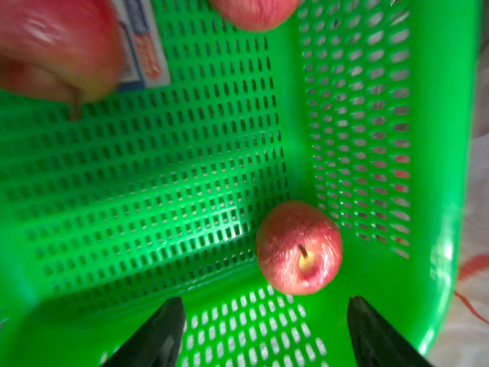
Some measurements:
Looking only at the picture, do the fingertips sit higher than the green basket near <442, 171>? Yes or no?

no

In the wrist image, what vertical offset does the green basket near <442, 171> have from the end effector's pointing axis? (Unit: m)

up: 0.047 metres

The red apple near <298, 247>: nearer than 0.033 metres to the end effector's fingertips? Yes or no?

no

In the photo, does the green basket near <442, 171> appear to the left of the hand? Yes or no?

no

